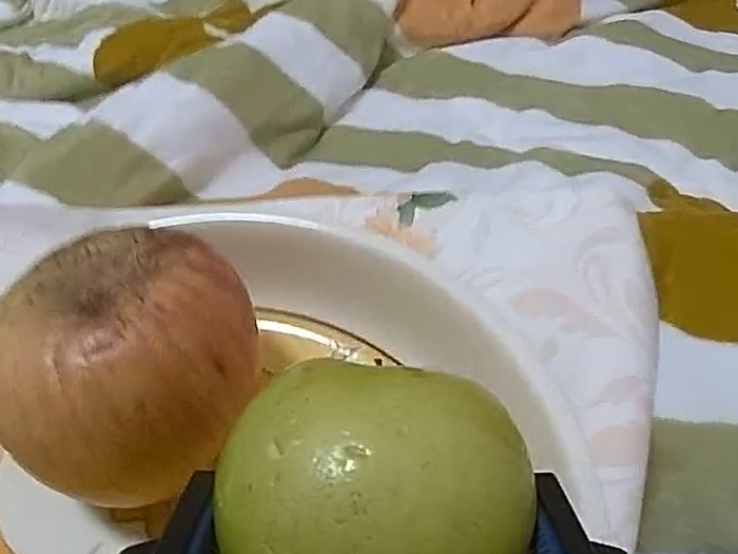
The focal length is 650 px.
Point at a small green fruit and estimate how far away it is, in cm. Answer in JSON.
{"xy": [376, 502], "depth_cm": 9.1}
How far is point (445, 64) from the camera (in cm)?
61.9
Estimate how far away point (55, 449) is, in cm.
12.5
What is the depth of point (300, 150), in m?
0.55
